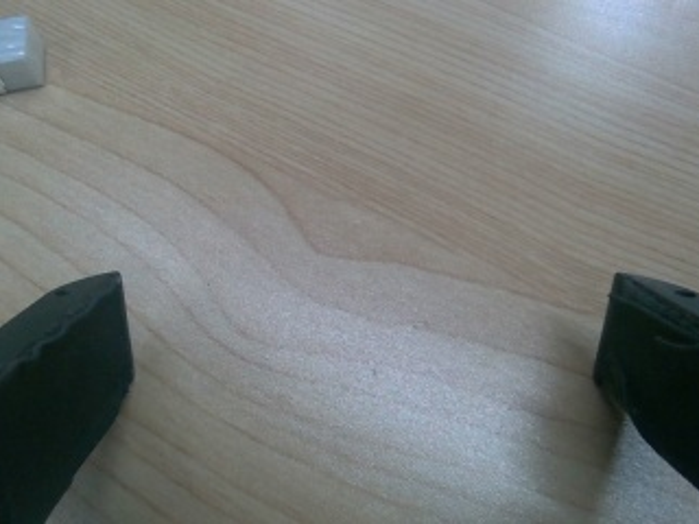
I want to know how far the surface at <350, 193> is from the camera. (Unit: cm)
11.7 centimeters
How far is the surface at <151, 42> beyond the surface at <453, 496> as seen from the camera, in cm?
4.9 centimeters
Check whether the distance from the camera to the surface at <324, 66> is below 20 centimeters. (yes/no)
yes
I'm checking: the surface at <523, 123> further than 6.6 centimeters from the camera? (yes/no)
yes
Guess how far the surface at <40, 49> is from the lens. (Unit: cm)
13.0 centimeters
